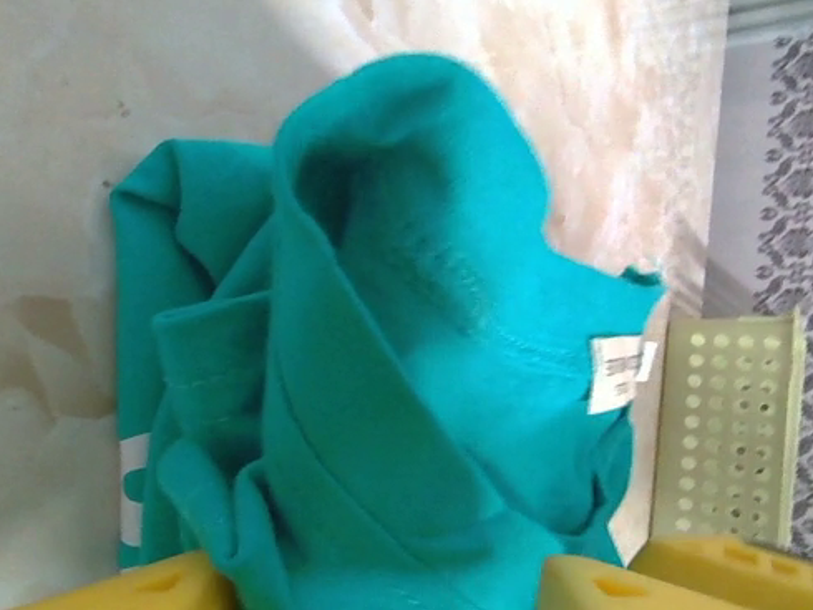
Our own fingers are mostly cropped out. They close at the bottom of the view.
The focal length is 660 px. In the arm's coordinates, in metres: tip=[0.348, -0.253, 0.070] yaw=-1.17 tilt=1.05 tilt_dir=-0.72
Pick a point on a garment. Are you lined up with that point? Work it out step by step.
Garment: pixel (355, 332)
Spot straight below the gripper: (389, 585)
Error right in the image ~ -0.016 m
Error up in the image ~ 0.037 m
Image right, in the arm's axes = (cos(yaw), sin(yaw)) = (cos(-1.17), sin(-1.17)) = (0.390, -0.921)
Image up, in the arm's axes = (-sin(yaw), cos(yaw)) = (0.921, 0.390)
Move = error right * image right + error up * image up = -0.016 * (0.390, -0.921) + 0.037 * (0.921, 0.390) = (0.028, 0.029) m
New position = tip + move = (0.348, -0.253) + (0.028, 0.029) = (0.376, -0.224) m
Length of the move = sqrt(0.028**2 + 0.029**2) = 0.040 m
Lined up (within 0.02 m)? 0.040 >= 0.02, so no
